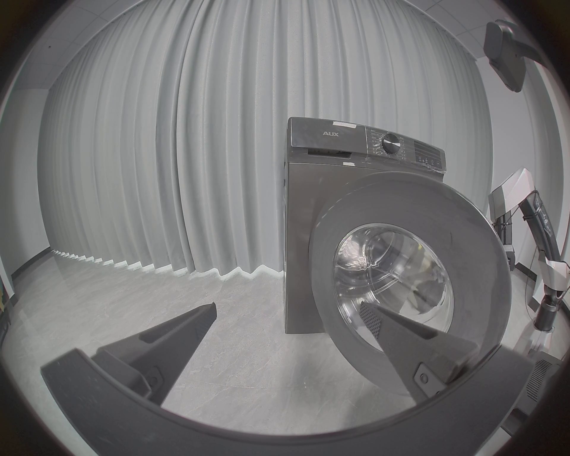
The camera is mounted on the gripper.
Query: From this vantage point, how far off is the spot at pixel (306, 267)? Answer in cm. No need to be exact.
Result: Looks like 49 cm.
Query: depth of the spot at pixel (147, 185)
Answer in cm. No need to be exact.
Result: I'd say 84 cm.
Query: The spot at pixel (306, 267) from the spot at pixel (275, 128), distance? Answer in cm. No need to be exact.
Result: 76 cm
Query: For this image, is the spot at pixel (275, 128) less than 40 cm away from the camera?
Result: No.
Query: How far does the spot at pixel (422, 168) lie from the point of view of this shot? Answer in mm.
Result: 386 mm, roughly.
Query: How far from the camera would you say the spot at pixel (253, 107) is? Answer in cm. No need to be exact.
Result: 76 cm from the camera.
